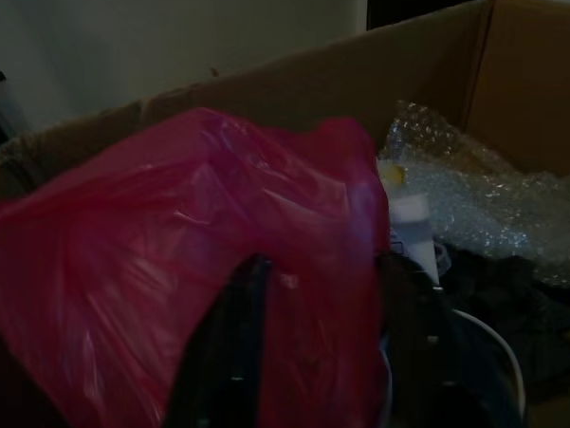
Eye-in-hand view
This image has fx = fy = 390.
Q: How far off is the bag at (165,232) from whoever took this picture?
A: approximately 126 millimeters
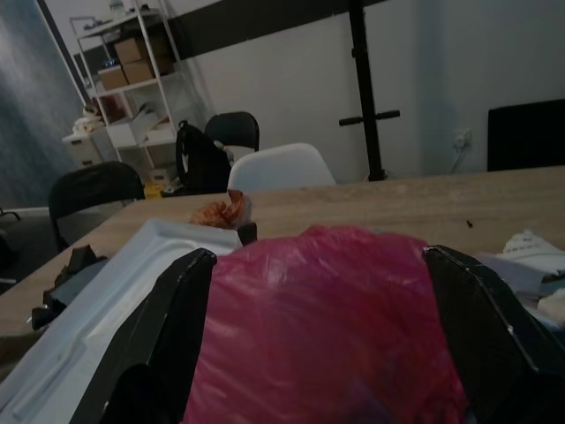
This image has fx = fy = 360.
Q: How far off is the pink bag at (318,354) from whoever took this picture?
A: approximately 142 millimeters
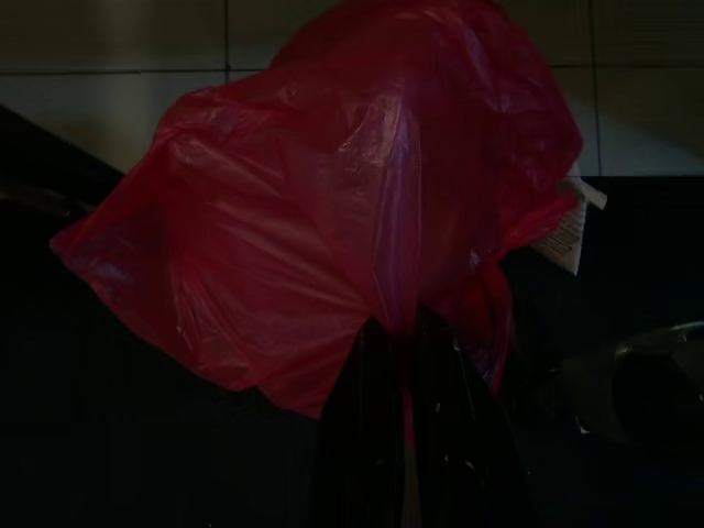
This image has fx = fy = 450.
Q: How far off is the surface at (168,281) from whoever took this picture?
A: approximately 149 millimeters
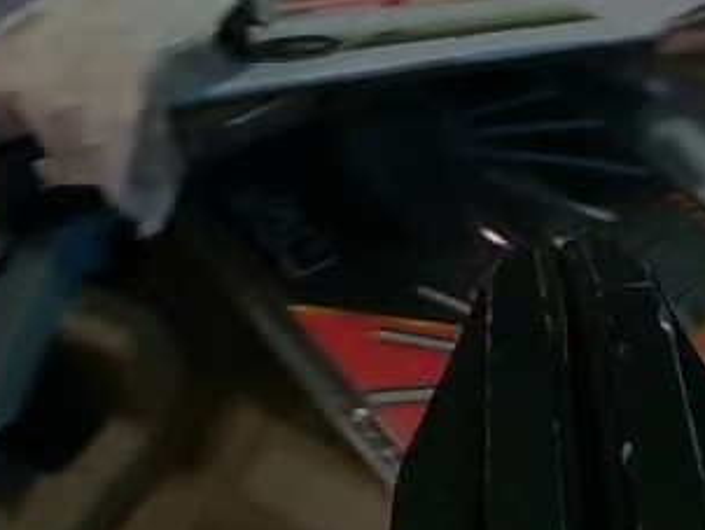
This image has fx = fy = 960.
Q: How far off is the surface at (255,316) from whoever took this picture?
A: approximately 205 millimeters
